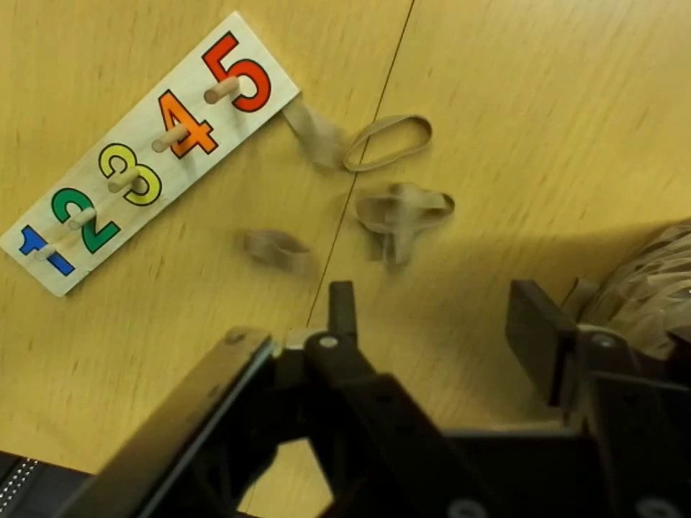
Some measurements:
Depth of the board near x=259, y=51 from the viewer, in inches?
11.2 inches

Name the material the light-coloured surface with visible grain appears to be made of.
Wood

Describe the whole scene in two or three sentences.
A pale board with colourful numerals and upright pegs lies on a light wooden table. Several tan, band-like loops are scattered beside it, and a larger bundle of similar bands sits at the right edge. The dark jaws of a gripper reach in from the bottom of the view.

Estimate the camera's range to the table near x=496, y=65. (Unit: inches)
11.5 inches

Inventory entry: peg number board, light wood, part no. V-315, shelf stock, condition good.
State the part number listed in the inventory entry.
V-315

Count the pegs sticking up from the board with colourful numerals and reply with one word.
Five

